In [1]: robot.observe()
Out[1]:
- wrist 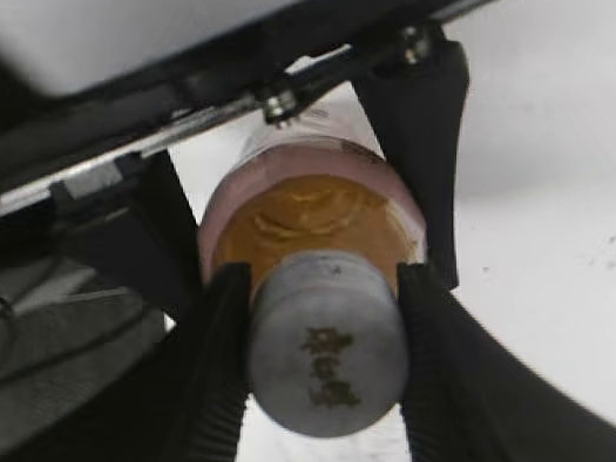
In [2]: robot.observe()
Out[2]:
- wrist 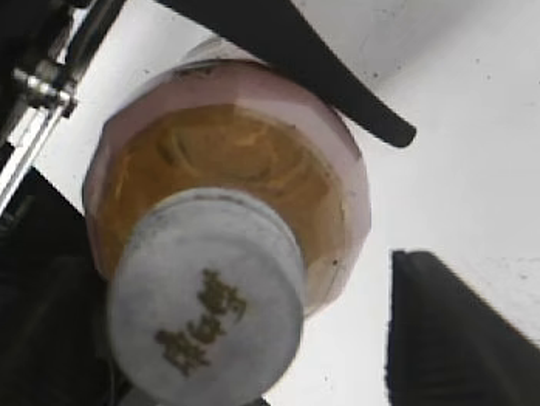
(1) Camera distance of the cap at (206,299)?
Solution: The cap at (206,299) sits about 110 millimetres away.
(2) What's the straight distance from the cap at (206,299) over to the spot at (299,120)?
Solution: Approximately 54 millimetres.
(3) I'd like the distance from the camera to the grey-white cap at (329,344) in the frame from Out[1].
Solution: About 101 millimetres from the camera.
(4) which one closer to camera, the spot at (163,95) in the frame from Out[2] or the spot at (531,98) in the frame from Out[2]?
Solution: the spot at (163,95) in the frame from Out[2]
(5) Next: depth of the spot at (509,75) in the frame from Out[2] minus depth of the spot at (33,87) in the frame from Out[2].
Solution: 173 millimetres farther.
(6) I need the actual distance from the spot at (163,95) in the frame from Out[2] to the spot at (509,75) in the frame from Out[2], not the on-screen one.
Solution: I'd say 201 millimetres.
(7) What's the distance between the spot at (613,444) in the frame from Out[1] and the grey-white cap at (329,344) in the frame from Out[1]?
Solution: 48 millimetres
